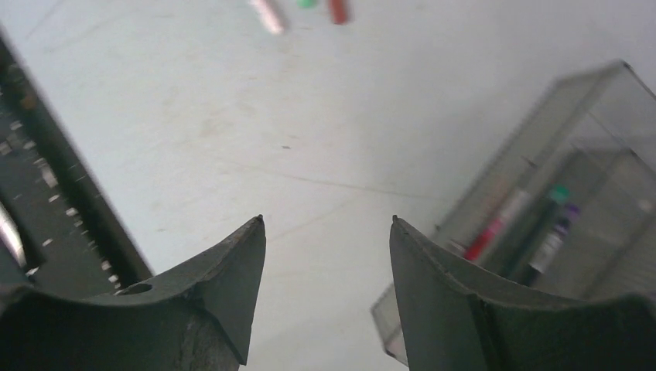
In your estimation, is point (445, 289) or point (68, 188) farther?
point (68, 188)

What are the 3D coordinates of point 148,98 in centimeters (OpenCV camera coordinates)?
(-15.3, -7.3, 27.9)

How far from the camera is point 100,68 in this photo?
0.272 m

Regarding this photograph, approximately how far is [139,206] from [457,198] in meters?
0.289

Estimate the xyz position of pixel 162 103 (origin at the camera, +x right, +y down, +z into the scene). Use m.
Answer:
(-0.142, -0.070, 0.281)

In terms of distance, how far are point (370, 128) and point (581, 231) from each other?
0.187 m

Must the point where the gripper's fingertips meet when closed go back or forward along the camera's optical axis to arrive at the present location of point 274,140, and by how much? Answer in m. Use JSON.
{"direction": "forward", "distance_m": 0.144}

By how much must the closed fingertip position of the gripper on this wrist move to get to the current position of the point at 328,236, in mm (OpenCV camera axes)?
(-1, 30, 161)

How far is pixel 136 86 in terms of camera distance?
27.7 cm

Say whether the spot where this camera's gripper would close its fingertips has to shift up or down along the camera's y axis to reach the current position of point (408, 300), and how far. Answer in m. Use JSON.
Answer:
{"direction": "down", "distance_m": 0.022}

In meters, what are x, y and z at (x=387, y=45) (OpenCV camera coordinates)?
(0.051, -0.124, 0.294)

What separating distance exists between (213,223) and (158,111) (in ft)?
0.350

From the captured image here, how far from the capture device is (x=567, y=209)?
0.270 m

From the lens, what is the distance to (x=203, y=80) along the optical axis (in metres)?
0.282

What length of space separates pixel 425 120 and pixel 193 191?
0.714ft

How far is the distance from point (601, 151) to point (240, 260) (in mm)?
328

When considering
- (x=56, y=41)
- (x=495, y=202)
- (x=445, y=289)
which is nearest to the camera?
(x=445, y=289)

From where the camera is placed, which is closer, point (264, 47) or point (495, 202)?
point (495, 202)

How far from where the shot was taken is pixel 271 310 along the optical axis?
0.313 meters

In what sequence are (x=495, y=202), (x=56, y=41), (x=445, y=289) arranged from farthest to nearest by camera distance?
1. (x=56, y=41)
2. (x=495, y=202)
3. (x=445, y=289)

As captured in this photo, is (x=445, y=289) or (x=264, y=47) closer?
(x=445, y=289)

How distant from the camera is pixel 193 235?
0.297 m

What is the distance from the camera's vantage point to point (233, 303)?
0.097 m

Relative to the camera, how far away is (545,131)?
0.736 feet

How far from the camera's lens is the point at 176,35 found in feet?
0.902

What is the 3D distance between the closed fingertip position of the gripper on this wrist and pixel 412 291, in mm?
53
